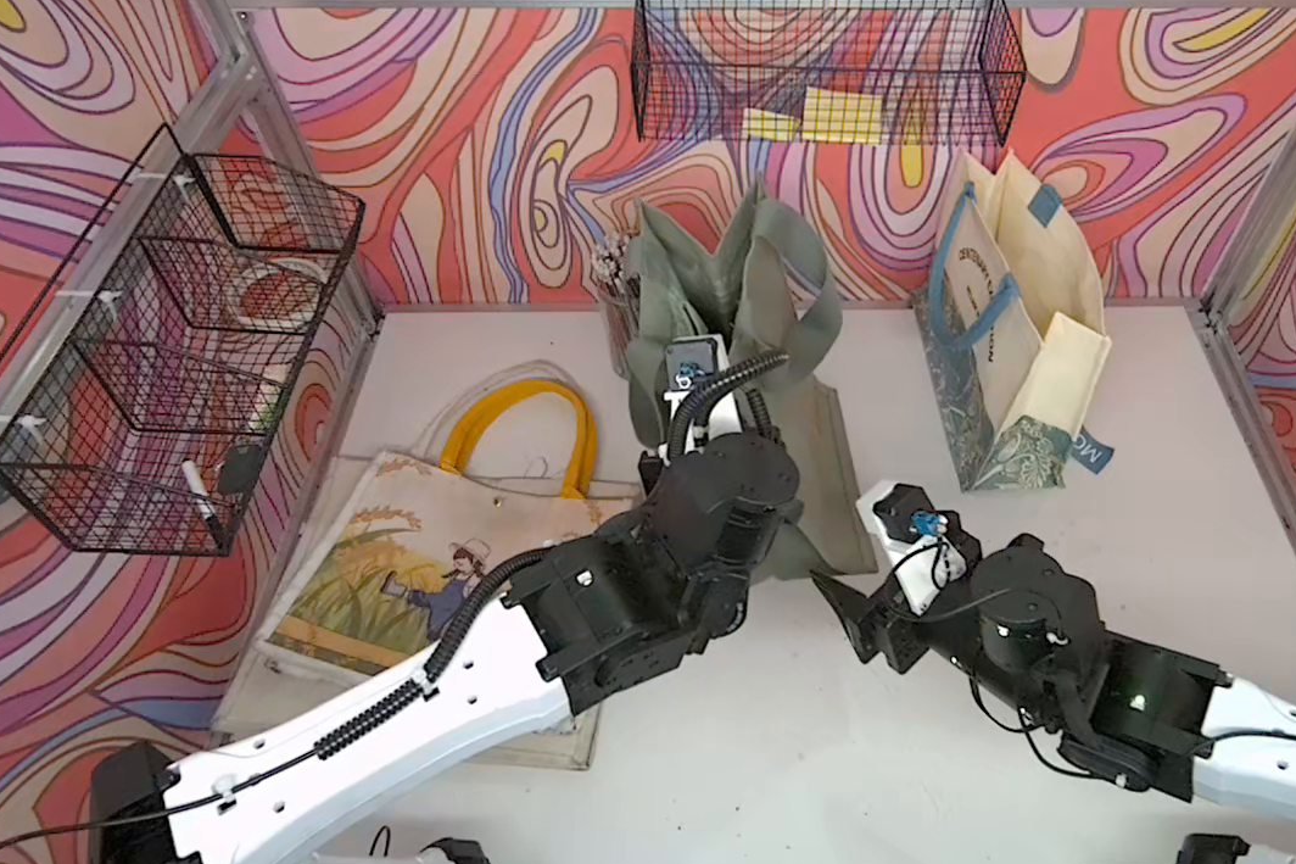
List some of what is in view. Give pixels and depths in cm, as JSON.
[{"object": "yellow sticky notes", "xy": [825, 115], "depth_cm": 93.4}]
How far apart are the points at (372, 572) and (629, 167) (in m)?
0.553
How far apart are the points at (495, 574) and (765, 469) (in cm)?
16.0
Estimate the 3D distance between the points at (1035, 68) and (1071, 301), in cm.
27.2
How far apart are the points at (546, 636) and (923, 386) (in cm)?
76.0
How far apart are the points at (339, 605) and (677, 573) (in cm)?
57.0
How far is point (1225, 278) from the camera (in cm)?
122.2
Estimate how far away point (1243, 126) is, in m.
1.064
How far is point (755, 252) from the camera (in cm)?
71.3
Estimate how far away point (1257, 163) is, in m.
1.102
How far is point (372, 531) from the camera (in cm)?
95.8
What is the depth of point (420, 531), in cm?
97.2
